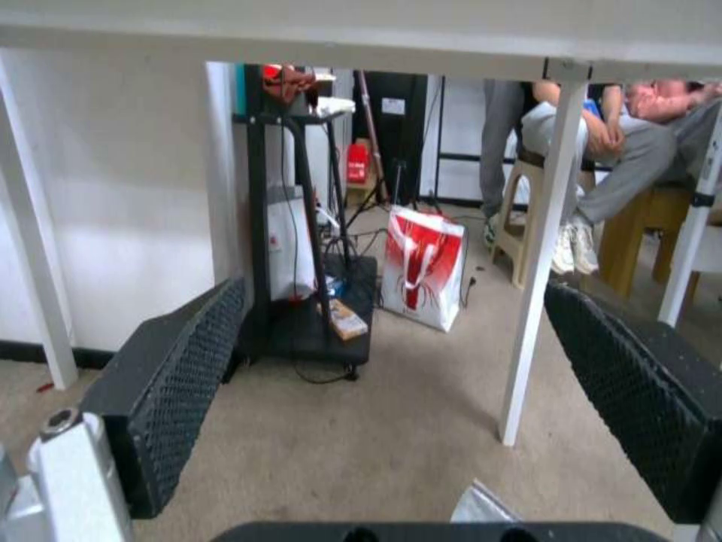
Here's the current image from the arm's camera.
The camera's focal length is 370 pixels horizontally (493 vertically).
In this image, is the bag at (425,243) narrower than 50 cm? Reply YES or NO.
YES.

